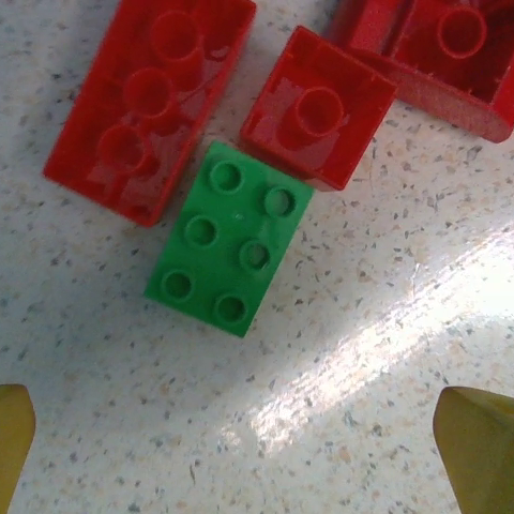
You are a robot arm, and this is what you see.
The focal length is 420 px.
If a visual-servo error is the square red brick seen at (x=317, y=107)'s pixel position minus the long red brick seen at (x=152, y=102)'s, does the x part of that error point right or left? right
If the image is covered over from the top downward, is the long red brick seen at (x=152, y=102) hidden before the green brick seen at (x=228, y=238)? yes
To set a block down between the square red brick seen at (x=317, y=107) and the green brick seen at (x=228, y=238) in the image, which side of the square red brick seen at (x=317, y=107) should it go on, right or left? left
Would turning the camera right reduce the error in centring the long red brick seen at (x=152, y=102)? no
If you scatter-plot the objects' pixel coordinates on matplotlib's default y-up axes without inverting them, which of the green brick seen at (x=228, y=238) or the long red brick seen at (x=152, y=102) is plotted lower? the long red brick
